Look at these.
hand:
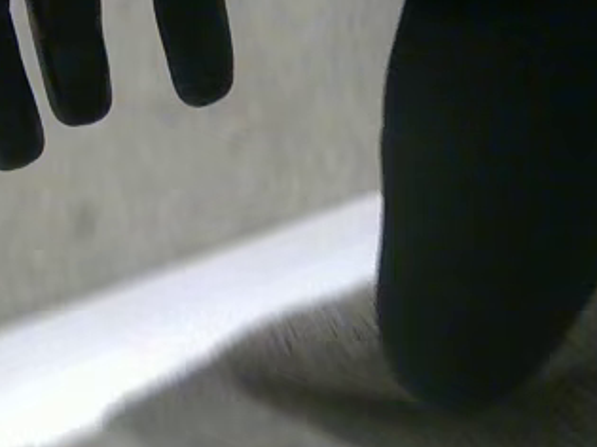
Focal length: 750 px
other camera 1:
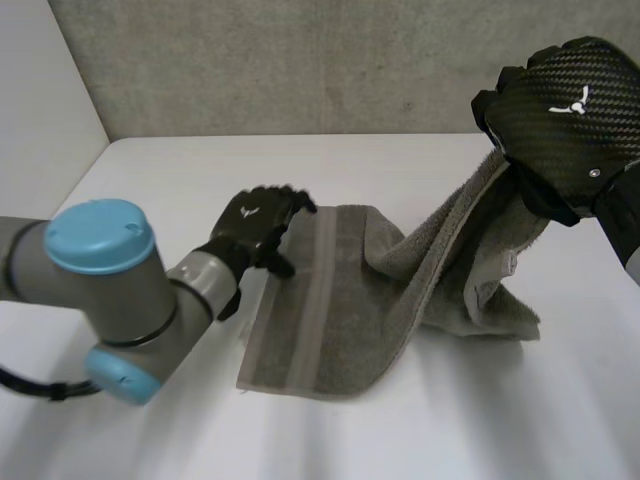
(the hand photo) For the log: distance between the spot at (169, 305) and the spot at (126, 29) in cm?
28.4

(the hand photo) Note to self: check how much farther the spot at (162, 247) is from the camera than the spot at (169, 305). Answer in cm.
14.4

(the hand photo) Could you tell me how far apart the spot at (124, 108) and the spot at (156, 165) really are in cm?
6.4

